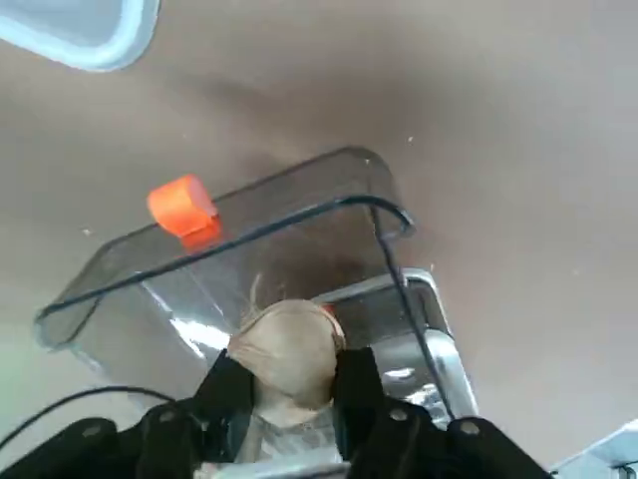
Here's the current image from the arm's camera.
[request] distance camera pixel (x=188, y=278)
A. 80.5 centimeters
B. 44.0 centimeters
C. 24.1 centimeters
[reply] C
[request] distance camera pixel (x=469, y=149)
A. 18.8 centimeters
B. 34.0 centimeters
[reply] A
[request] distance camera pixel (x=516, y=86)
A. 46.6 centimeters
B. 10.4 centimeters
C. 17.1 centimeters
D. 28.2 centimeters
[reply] C
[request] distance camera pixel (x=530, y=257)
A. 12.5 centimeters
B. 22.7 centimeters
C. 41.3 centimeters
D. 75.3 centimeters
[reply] B
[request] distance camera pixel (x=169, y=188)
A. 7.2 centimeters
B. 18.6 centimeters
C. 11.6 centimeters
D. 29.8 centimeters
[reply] C
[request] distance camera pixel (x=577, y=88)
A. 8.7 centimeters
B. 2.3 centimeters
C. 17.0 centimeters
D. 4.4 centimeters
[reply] C
